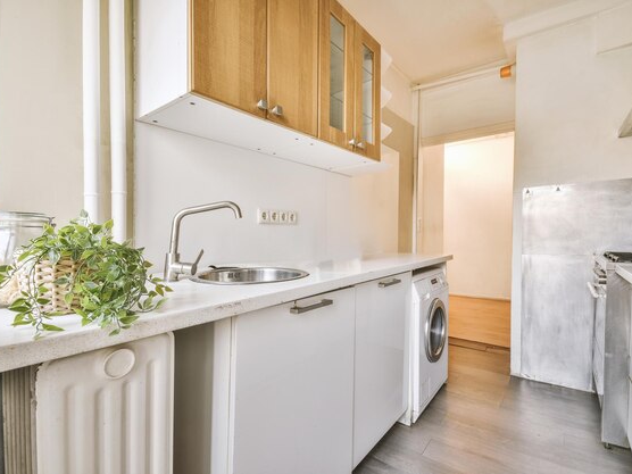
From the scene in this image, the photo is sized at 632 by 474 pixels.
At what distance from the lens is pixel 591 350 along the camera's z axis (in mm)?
2108

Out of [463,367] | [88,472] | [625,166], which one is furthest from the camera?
[463,367]

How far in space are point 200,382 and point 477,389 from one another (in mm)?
2025

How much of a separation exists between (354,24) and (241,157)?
3.18 feet

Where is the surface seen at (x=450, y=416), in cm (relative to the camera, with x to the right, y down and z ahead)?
(79, 105, 181)

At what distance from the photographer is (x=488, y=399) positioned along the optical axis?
2.01 m

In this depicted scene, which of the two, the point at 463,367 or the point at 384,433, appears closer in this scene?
the point at 384,433

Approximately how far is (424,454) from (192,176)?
1.69 m

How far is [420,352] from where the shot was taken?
174 centimetres

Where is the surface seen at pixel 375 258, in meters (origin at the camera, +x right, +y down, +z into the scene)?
(0.41, 0.15, 2.15)

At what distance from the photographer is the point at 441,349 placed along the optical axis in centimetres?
203

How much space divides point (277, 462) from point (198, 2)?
1438 millimetres

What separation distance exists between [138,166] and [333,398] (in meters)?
1.14

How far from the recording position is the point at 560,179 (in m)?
2.24

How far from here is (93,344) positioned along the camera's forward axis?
57cm

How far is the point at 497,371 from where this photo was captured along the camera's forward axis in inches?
96.0

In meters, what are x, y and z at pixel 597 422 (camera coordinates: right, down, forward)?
(1.60, 1.05, 1.75)

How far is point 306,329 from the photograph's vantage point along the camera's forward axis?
1.01 m

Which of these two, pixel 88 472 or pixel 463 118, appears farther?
pixel 463 118

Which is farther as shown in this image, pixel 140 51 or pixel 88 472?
pixel 140 51

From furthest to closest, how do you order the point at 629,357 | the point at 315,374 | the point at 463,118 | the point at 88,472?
the point at 463,118, the point at 629,357, the point at 315,374, the point at 88,472

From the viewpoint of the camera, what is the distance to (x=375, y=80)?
6.31 ft

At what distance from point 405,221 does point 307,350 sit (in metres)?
2.53
